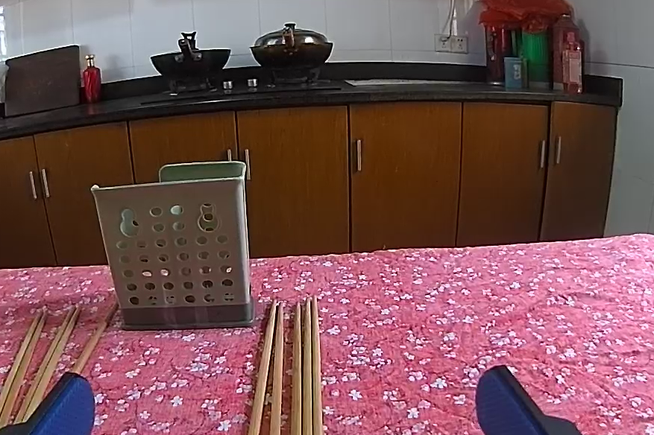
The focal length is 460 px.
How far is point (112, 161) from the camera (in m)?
1.510
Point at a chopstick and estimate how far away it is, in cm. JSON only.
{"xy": [268, 331], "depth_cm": 40.0}
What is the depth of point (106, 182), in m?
1.535
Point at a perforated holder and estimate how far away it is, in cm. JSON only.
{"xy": [177, 243], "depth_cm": 38.7}
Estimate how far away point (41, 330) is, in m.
0.408
